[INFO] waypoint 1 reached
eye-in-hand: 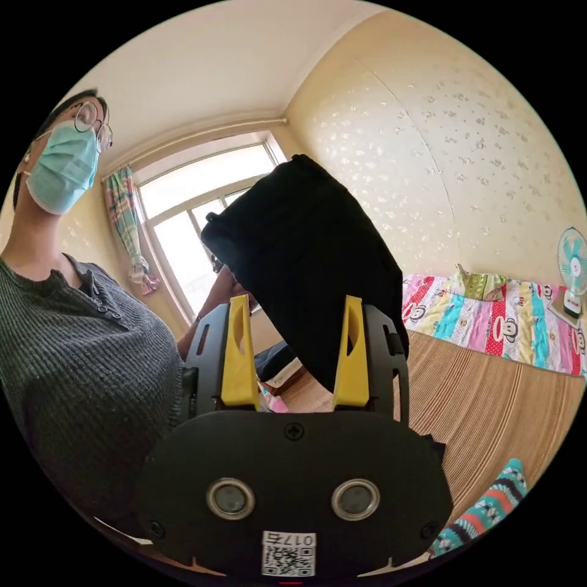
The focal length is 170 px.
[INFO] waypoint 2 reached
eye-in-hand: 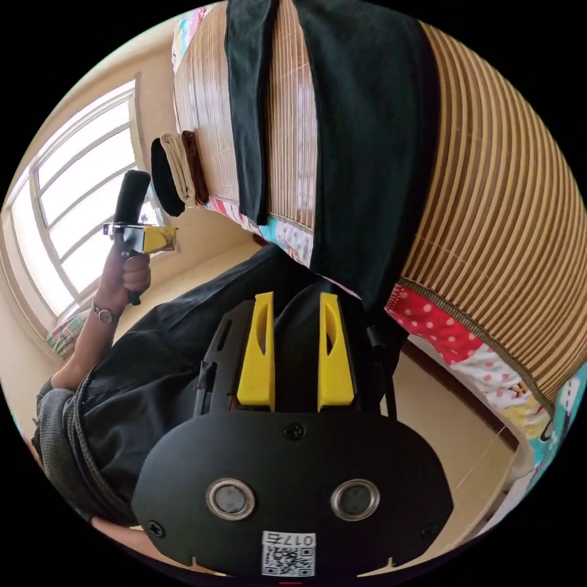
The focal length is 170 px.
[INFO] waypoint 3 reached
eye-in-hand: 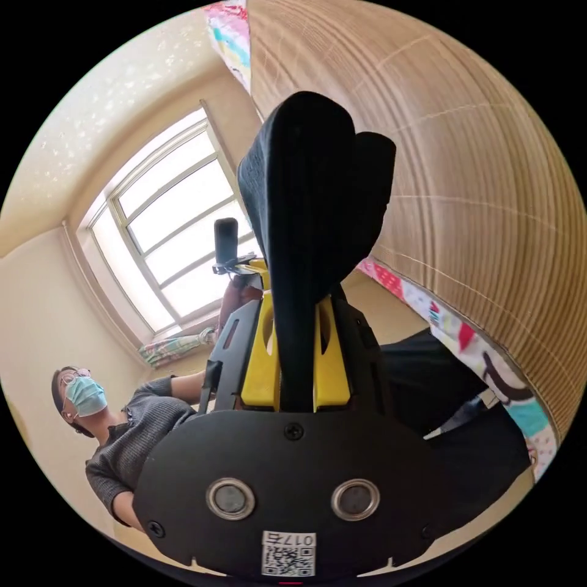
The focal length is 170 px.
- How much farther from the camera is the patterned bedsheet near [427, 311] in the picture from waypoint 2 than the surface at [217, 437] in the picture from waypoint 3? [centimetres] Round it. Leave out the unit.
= 8
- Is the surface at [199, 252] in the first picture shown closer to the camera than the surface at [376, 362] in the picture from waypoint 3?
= no
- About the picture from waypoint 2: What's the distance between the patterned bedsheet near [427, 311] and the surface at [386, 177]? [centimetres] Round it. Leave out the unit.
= 11
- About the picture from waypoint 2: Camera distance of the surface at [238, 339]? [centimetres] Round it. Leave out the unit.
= 8
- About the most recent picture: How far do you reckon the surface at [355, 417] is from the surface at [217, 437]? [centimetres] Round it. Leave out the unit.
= 4
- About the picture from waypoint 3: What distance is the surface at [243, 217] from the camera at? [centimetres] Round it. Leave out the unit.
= 123
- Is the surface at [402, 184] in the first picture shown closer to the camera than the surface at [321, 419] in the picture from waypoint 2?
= no
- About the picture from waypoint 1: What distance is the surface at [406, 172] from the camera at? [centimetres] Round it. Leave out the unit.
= 91
